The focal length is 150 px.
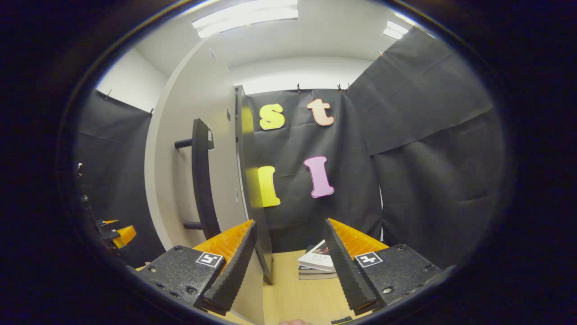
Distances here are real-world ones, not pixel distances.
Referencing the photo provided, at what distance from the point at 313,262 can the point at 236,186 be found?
17.79 inches

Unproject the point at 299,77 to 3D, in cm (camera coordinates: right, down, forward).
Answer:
(9.2, -97.9, 116.6)

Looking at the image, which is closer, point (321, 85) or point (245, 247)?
point (245, 247)

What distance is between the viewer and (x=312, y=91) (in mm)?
1076

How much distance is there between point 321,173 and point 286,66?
4.503ft

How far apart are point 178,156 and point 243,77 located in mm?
1596

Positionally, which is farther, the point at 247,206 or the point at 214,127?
the point at 247,206

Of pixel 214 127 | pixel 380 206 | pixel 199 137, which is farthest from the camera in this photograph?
pixel 380 206

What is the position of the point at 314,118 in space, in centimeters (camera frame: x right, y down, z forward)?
(18.3, -39.2, 98.2)

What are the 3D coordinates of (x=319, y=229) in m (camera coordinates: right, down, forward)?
(0.190, 0.456, 0.828)

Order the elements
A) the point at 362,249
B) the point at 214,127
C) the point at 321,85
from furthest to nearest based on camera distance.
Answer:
1. the point at 321,85
2. the point at 214,127
3. the point at 362,249

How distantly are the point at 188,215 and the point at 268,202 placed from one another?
764 mm

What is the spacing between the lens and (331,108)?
1.003 m

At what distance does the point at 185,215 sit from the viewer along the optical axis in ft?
0.355

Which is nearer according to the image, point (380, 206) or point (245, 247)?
point (245, 247)

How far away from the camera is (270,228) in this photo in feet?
2.705

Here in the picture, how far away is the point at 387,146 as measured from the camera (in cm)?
71.6

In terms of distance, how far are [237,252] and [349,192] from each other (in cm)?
88.5

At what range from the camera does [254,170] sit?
610 mm

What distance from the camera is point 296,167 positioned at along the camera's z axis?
90.9 cm

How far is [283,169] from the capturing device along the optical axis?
909mm

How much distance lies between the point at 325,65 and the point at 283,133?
116.9 centimetres

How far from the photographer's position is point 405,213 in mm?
593
